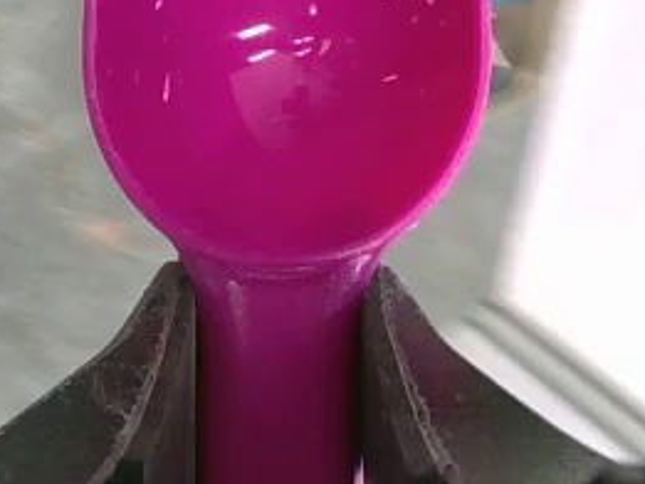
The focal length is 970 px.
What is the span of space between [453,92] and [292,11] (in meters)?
0.023

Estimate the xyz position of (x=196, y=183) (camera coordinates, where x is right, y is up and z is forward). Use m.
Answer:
(-0.016, 0.007, 0.119)

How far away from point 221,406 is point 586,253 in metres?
0.602

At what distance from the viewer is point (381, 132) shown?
0.393 ft

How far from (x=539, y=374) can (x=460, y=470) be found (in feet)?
2.308

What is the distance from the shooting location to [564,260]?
71.8 centimetres

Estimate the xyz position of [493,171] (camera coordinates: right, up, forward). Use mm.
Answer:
(113, 47, 645)

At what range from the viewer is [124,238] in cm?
42.9

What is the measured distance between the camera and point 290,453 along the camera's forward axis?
0.130m

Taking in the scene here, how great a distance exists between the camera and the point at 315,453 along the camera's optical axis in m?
0.131

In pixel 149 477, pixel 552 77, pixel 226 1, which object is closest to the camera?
pixel 149 477

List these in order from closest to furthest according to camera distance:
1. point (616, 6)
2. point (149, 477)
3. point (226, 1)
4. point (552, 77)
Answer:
point (149, 477)
point (226, 1)
point (616, 6)
point (552, 77)

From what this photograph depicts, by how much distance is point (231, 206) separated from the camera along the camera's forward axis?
11.9cm

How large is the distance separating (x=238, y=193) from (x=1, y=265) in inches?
11.60

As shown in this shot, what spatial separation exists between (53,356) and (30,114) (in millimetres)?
134

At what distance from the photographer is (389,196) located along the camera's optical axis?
0.121 metres

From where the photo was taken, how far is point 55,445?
8.2 cm

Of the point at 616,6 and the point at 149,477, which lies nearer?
the point at 149,477

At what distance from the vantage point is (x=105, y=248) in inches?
16.68

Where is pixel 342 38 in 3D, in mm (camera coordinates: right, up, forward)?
(2, 25, 117)

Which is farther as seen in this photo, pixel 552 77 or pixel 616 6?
pixel 552 77

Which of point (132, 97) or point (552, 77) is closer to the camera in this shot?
point (132, 97)

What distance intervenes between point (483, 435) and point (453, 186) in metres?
0.540
